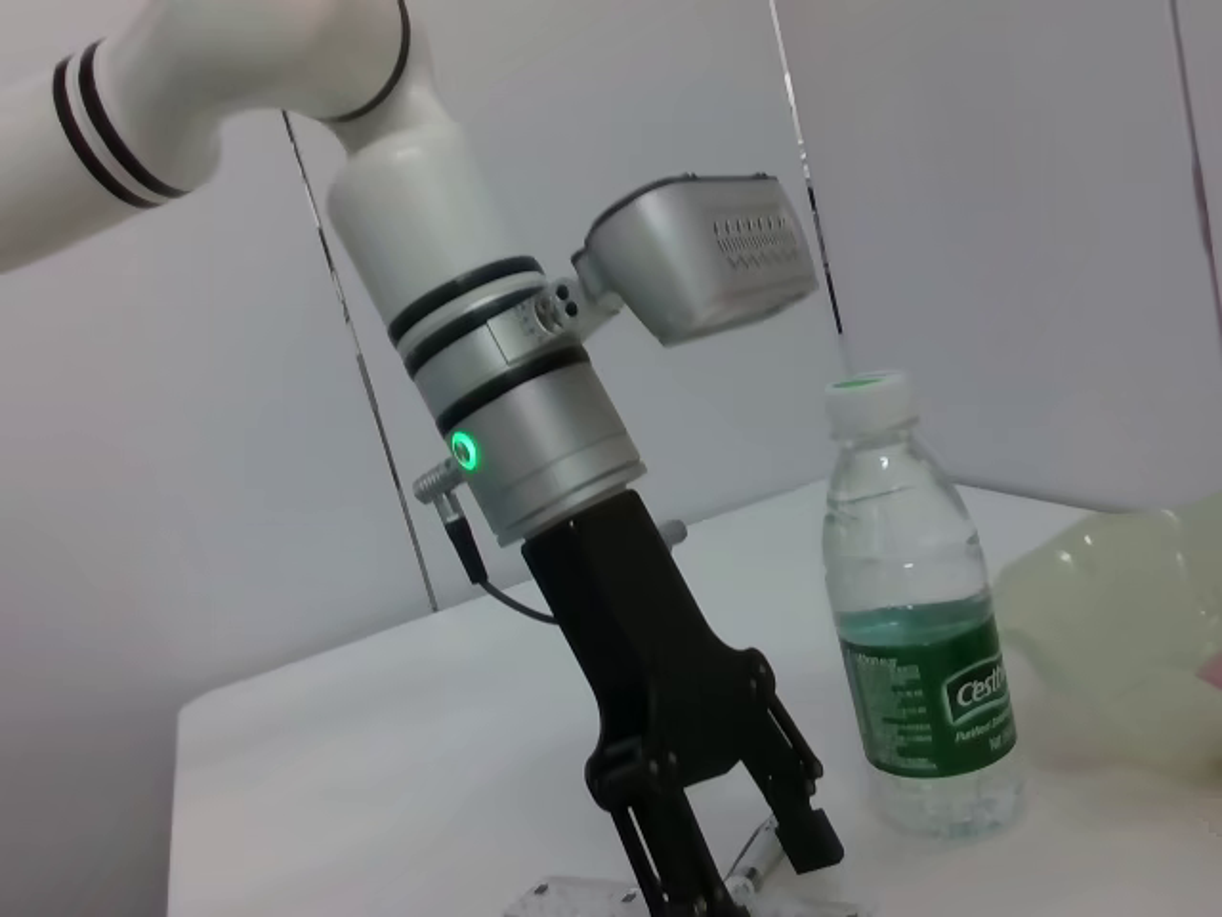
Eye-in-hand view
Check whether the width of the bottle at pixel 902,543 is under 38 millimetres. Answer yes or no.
No.
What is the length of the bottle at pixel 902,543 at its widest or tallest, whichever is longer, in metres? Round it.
0.18 metres.
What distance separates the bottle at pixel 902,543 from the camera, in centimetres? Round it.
43 centimetres.
